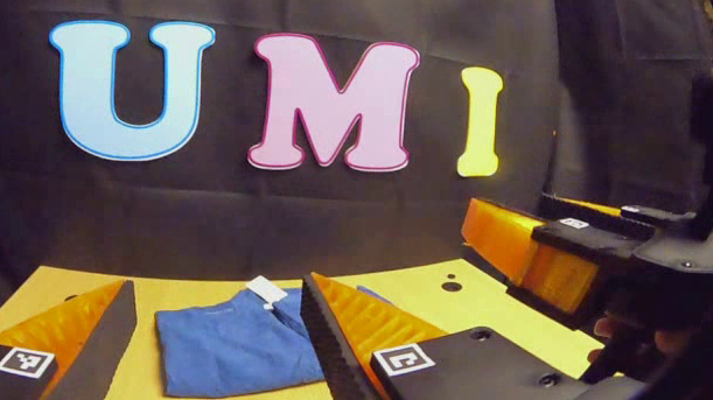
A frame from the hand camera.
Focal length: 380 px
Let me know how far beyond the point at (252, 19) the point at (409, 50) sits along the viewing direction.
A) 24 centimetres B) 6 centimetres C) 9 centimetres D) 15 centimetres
D
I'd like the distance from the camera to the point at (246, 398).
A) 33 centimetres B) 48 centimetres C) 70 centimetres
B
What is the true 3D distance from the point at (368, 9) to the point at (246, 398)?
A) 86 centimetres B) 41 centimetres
A
